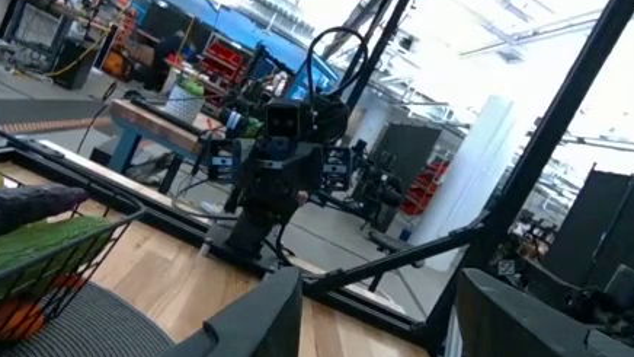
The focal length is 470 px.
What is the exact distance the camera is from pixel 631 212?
282.0cm

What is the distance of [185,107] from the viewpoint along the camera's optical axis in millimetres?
1985

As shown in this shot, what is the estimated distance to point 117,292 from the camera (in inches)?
19.90

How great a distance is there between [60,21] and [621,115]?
5.437 m

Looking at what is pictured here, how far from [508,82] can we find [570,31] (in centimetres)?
78.4

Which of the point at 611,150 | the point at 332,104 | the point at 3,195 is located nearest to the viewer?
the point at 3,195

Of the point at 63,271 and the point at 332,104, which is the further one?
the point at 332,104

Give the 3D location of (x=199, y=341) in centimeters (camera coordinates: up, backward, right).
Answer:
(-2.4, -6.9, -1.7)

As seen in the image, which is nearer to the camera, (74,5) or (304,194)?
(304,194)

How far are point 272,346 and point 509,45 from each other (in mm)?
5455

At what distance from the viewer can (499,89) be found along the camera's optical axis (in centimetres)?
500.3

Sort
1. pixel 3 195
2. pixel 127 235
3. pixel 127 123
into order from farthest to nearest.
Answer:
pixel 127 123, pixel 127 235, pixel 3 195

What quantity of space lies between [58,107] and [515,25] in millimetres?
4507

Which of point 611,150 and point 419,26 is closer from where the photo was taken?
point 611,150

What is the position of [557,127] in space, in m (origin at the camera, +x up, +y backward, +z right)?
(0.079, -0.714, 0.373)

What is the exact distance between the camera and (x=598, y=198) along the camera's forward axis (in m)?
3.176

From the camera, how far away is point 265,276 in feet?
2.391

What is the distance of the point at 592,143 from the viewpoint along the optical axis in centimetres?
384.5

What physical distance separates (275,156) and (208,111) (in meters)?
1.399

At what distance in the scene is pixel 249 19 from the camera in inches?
200.14

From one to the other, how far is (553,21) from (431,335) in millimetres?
4565

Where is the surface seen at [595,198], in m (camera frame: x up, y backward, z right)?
(-0.143, -3.195, 1.965)

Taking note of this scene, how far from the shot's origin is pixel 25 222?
347 millimetres
